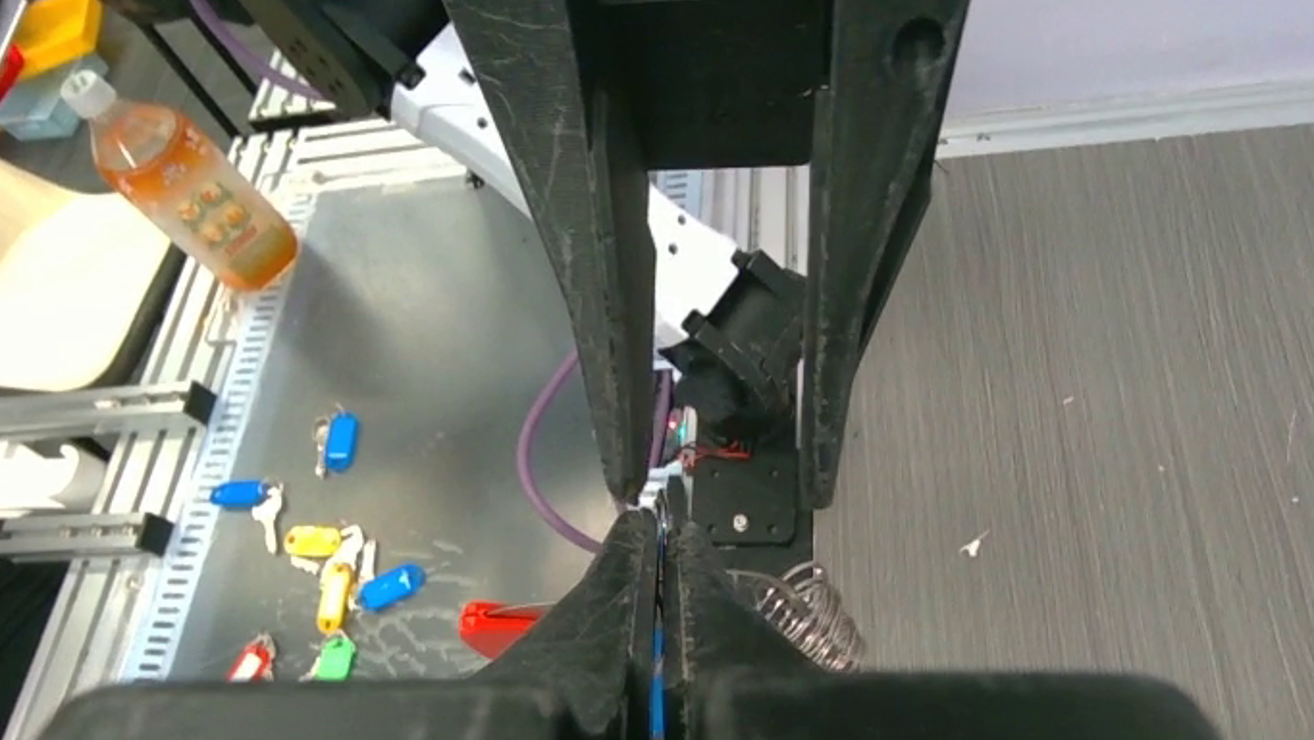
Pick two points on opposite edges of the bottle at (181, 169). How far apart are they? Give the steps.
Real size ≈ 7.6 cm
Edge pixels: (143, 212), (209, 139)
Apparent size = √((209 − 143)² + (212 − 139)²) = 98 px
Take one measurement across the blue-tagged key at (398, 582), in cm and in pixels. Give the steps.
Real size ≈ 4.9 cm
Edge pixels: (359, 603), (422, 571)
Apparent size = √((422 − 359)² + (603 − 571)²) = 71 px
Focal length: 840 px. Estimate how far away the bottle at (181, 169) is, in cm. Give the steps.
Depth = focal length × real size ÷ apparent size = 840 × 7.6 ÷ 98 = 65.1 cm
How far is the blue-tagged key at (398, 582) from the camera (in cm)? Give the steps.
Depth = focal length × real size ÷ apparent size = 840 × 4.9 ÷ 71 = 58.0 cm
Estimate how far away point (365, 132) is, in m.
0.817
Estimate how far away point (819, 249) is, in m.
0.136
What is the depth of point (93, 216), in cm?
142.5
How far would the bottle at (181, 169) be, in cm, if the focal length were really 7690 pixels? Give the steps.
Depth = focal length × real size ÷ apparent size = 7690 × 7.6 ÷ 98 = 596.4 cm
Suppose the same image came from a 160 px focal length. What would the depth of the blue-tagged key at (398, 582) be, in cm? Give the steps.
Depth = focal length × real size ÷ apparent size = 160 × 4.9 ÷ 71 = 11.0 cm
